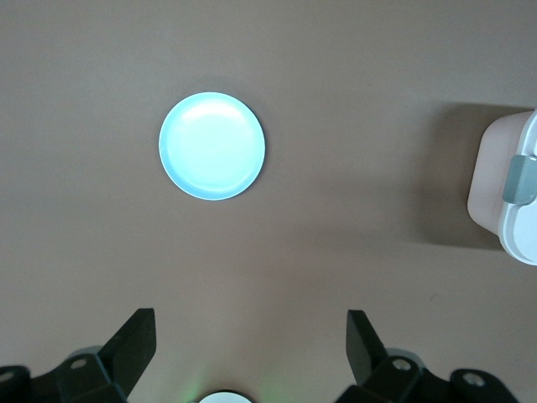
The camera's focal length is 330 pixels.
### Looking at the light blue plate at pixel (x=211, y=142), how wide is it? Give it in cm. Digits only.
18.7

